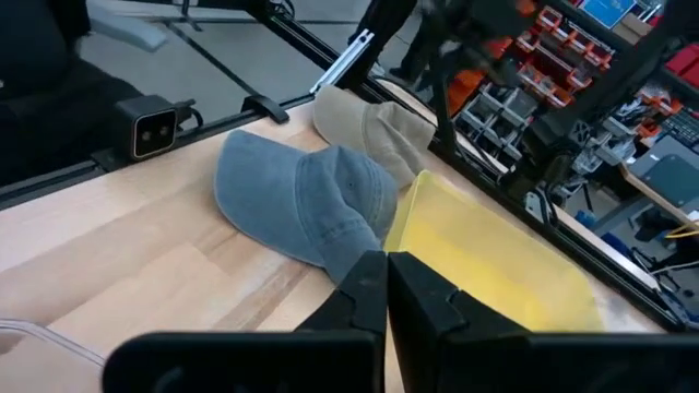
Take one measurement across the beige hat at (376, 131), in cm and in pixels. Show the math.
Real size ≈ 17.3 cm
Edge pixels: (318, 94), (420, 159)
Size in pixels = √((420 - 318)² + (159 - 94)²) = 121 px
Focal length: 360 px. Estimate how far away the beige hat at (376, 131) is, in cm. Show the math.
Depth = focal length × real size / size in pixels = 360 × 17.3 / 121 = 51.5 cm
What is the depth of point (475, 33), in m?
0.392
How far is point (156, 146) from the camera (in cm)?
32.3
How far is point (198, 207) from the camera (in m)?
0.315
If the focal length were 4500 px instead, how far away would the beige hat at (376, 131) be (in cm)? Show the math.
Depth = focal length × real size / size in pixels = 4500 × 17.3 / 121 = 643.4 cm
